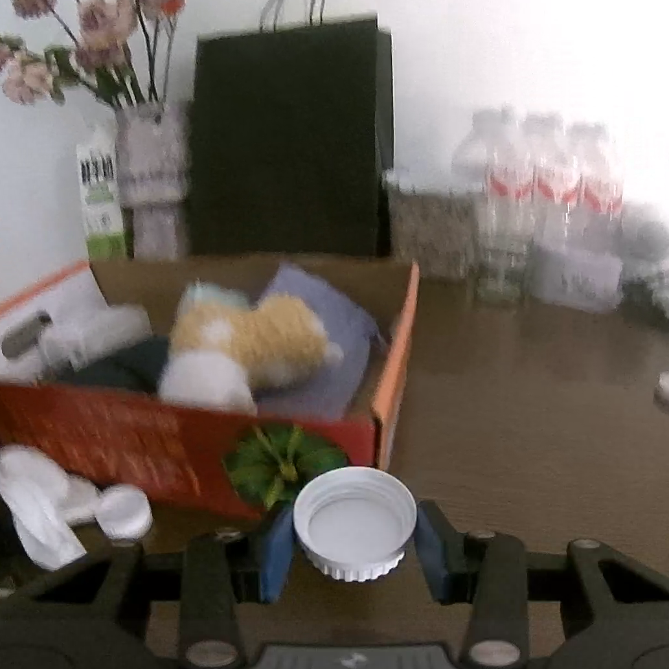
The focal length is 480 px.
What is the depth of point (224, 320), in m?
0.289
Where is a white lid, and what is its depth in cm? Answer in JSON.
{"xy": [355, 513], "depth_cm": 14.4}
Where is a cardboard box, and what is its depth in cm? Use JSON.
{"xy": [107, 438], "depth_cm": 21.9}
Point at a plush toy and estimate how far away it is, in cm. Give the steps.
Location: (230, 353)
Edges: (167, 362), (338, 347)
Apparent size = √((338 - 167)² + (362 - 347)²) = 172 px
Actual size ≈ 10.8 cm
Depth = focal length × actual size / apparent size = 480 × 10.8 / 172 = 30.1 cm
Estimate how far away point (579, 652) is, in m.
0.052
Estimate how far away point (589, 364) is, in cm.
39.3
